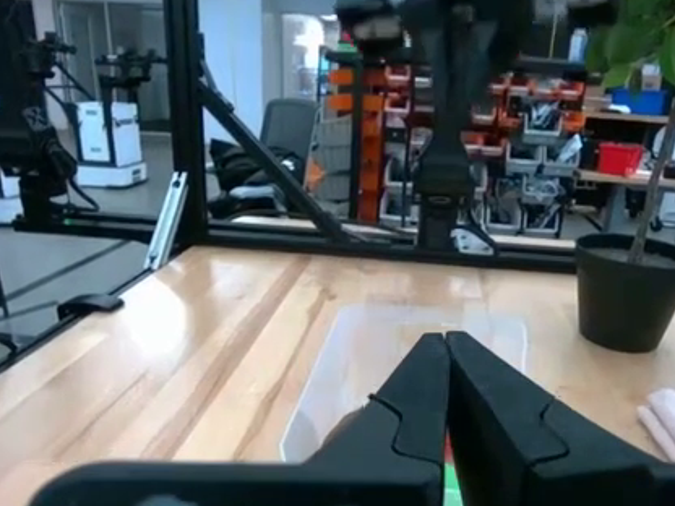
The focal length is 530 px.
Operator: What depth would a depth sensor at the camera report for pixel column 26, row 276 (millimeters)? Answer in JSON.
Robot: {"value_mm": 2851}
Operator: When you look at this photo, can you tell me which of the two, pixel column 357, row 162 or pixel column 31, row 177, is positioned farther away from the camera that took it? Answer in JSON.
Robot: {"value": "pixel column 357, row 162"}
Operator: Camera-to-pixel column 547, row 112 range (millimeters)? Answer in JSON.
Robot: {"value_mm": 2080}
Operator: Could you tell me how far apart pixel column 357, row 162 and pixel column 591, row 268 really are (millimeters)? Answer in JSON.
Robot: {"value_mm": 2217}
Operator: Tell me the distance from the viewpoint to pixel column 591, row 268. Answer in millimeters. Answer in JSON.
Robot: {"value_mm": 491}
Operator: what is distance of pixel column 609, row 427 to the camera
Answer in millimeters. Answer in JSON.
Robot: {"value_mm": 383}
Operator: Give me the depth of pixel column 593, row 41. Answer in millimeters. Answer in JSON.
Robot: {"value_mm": 439}
